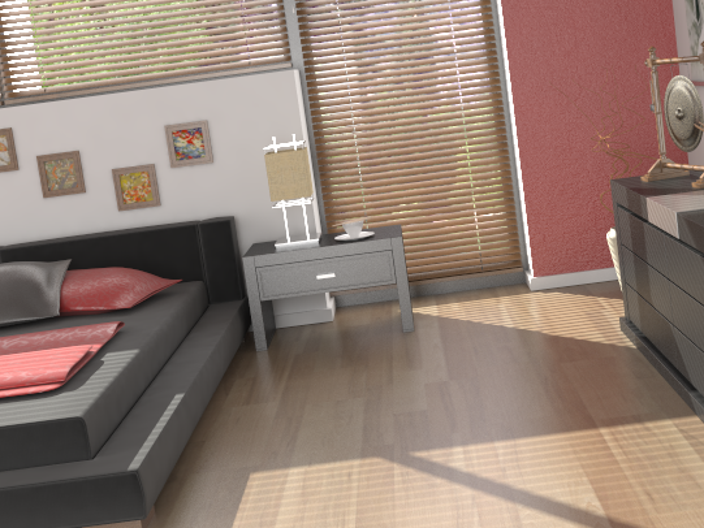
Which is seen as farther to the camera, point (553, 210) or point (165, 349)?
point (553, 210)

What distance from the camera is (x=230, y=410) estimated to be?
424 centimetres

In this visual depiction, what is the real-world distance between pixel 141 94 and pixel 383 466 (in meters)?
2.62

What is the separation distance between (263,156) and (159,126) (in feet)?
1.65

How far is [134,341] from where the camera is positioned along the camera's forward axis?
4150 mm

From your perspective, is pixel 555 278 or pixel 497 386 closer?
pixel 497 386

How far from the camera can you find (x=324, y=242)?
5.14 meters

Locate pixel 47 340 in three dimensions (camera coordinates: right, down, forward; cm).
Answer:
(-110, 27, 422)

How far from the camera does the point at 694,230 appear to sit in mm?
3247

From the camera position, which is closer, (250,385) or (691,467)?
(691,467)

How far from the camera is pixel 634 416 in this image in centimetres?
352

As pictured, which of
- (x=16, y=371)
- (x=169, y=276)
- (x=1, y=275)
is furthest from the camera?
(x=169, y=276)

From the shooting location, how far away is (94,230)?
5.49m

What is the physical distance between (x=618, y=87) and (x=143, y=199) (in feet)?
7.56

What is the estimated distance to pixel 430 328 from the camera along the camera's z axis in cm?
508

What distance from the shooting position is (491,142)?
5.62m

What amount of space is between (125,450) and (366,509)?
71 centimetres

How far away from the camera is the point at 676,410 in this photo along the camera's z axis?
3.53 m

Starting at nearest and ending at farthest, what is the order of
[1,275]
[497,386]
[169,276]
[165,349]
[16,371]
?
[16,371] < [497,386] < [165,349] < [1,275] < [169,276]

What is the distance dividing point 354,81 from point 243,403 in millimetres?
1954

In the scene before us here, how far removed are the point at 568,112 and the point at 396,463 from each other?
255cm

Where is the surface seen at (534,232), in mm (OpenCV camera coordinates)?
(877, -154, 5523)

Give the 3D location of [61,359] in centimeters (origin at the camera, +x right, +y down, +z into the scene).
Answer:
(-94, 31, 378)
